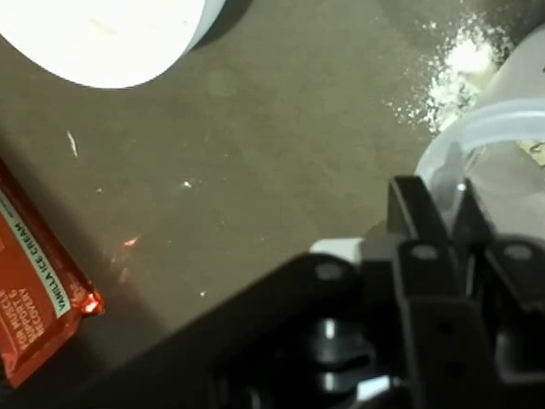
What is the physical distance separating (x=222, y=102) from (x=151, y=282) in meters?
0.180

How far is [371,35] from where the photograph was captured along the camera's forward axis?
1.138 ft

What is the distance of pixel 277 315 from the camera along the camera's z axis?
109 mm

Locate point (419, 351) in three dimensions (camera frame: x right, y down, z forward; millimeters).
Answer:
(20, 20, 93)

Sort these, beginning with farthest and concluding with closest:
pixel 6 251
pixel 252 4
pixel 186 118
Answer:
pixel 6 251
pixel 186 118
pixel 252 4

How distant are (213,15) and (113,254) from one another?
0.874ft

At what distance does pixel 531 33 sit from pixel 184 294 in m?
0.322

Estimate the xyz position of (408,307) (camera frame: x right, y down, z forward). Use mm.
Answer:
(20, 15, 103)

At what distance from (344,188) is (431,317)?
0.308 metres

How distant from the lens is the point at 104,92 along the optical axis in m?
0.457

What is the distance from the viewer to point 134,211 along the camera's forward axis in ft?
1.650

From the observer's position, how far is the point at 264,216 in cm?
44.7

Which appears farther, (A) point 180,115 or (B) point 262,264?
(B) point 262,264

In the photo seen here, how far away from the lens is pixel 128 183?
0.492 meters

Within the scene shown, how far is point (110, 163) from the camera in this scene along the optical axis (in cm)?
48.9

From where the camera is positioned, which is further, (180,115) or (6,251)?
(6,251)

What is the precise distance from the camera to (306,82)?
38.0 centimetres

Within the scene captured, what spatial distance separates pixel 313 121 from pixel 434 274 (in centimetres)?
27.9

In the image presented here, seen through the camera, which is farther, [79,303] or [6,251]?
[79,303]

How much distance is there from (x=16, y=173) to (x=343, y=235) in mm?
269

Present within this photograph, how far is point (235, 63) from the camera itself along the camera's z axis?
15.59 inches

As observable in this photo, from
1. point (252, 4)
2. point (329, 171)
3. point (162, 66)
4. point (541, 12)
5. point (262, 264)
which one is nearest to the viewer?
point (541, 12)

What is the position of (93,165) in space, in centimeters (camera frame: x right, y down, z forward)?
(-12.6, -2.8, 49.9)
